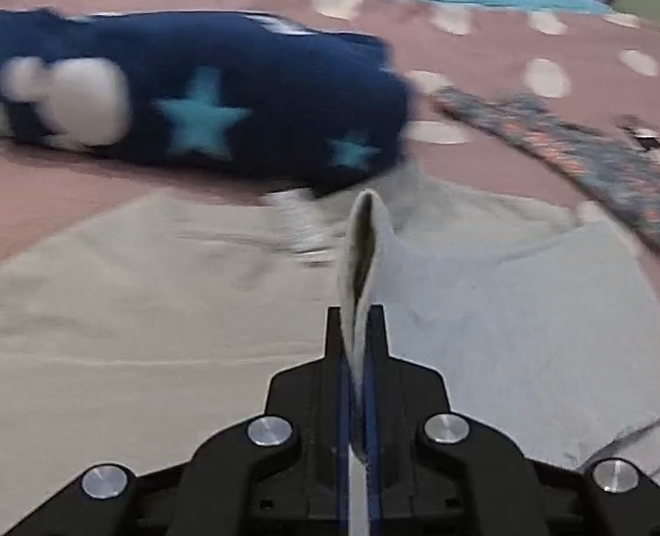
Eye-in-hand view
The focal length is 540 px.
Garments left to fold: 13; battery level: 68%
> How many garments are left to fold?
13 garments
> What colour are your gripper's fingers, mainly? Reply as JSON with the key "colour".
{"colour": "black"}
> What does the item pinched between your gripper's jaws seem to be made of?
Fabric
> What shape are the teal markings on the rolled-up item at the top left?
The teal markings are five-pointed stars.
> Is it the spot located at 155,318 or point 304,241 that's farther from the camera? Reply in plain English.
Point 304,241 lies farther out.
